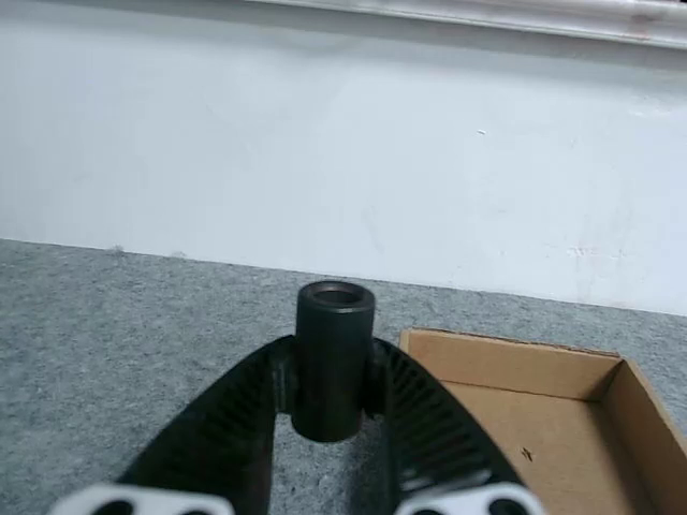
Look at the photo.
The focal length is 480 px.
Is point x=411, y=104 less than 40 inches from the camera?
Yes
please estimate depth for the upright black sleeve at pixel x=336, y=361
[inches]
That's 4.7 inches.
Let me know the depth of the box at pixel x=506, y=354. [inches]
About 13.0 inches.
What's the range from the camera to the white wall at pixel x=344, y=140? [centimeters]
Roughly 43.0 centimeters.
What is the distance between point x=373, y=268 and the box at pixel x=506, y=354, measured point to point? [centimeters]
Estimated: 18.2 centimeters.
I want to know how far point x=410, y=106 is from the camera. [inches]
I'd say 16.4 inches.
